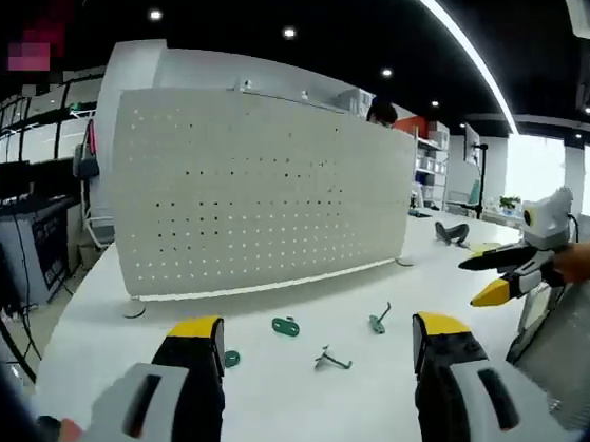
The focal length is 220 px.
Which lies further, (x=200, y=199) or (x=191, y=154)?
(x=200, y=199)

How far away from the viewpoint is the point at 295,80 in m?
2.770

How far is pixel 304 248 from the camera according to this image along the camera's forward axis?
46.5cm

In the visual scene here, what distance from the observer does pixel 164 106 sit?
0.282 metres

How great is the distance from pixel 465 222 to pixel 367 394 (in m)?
1.691

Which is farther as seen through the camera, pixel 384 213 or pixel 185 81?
pixel 185 81

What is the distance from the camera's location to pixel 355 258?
0.541m

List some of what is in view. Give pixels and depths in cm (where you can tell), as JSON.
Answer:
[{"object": "green mounting plate", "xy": [284, 326], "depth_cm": 31.1}, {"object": "white pegboard panel", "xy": [258, 193], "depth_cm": 39.3}, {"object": "grey wire hook", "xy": [326, 357]}, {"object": "green hook", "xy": [378, 321], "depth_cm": 32.8}, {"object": "white table", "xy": [289, 399], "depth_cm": 19.3}]

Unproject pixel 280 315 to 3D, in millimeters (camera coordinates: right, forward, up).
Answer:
(-28, 359, -163)

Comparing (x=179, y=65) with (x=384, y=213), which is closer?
(x=384, y=213)

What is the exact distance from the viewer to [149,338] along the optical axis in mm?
249

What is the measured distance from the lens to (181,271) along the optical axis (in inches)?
14.14

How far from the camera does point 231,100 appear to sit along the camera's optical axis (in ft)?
1.083

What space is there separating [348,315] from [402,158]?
0.433 m

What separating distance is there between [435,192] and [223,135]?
4.780 meters

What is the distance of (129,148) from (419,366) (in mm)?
422

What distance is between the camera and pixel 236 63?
2.344m

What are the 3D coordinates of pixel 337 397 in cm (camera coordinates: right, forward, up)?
(4.3, 19.5, -20.4)
